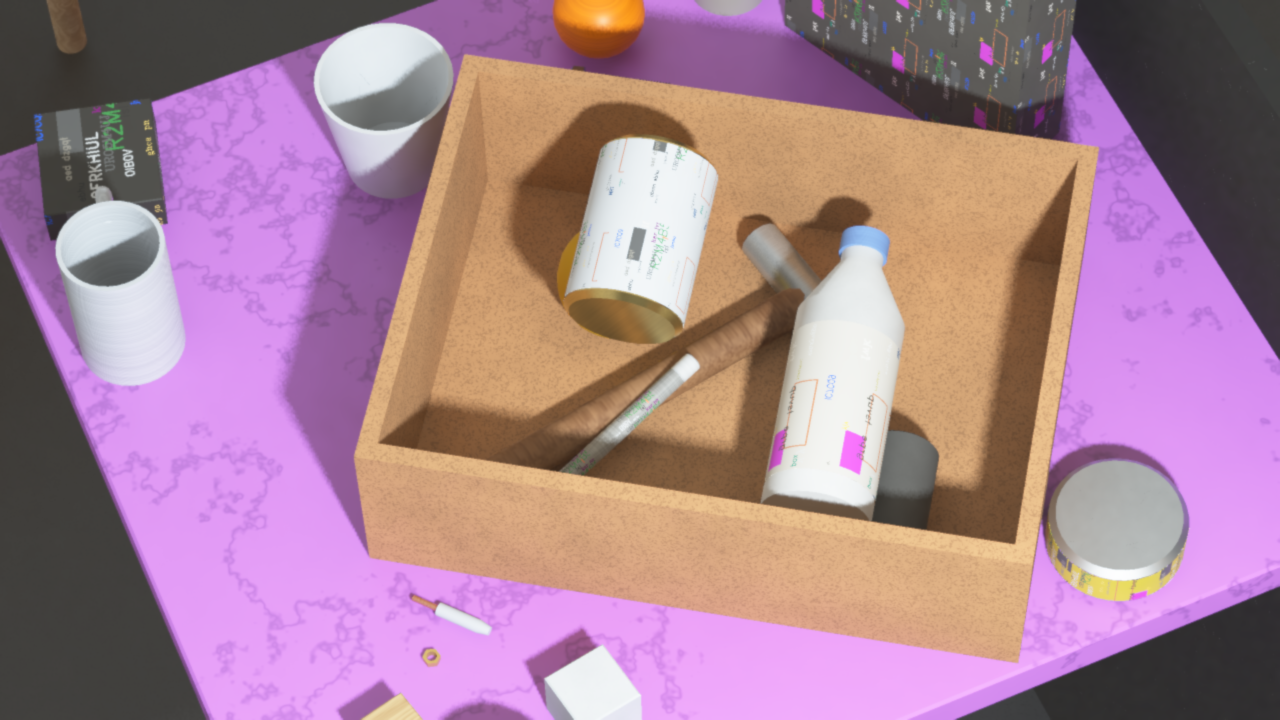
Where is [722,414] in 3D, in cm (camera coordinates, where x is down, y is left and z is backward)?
(3.4, -5.2, -236.9)

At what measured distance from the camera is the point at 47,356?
11.079 ft

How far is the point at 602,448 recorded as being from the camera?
91.69 inches

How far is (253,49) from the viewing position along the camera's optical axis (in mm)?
3558

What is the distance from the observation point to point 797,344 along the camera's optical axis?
90.21 inches

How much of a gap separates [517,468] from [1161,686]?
809 mm

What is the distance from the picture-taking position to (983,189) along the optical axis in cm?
237.1

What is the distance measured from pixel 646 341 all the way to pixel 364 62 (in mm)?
292

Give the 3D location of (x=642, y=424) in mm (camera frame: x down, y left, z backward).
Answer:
(40, -2, -2366)

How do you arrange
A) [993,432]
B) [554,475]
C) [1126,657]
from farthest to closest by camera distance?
1. [1126,657]
2. [993,432]
3. [554,475]

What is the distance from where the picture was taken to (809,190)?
7.903 ft

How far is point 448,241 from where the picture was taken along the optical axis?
7.735 ft

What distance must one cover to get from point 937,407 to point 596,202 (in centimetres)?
25.8

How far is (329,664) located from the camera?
228.1cm

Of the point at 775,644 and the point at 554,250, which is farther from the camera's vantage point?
the point at 554,250

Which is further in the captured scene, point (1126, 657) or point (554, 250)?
point (1126, 657)

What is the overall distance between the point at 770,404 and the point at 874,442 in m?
0.131
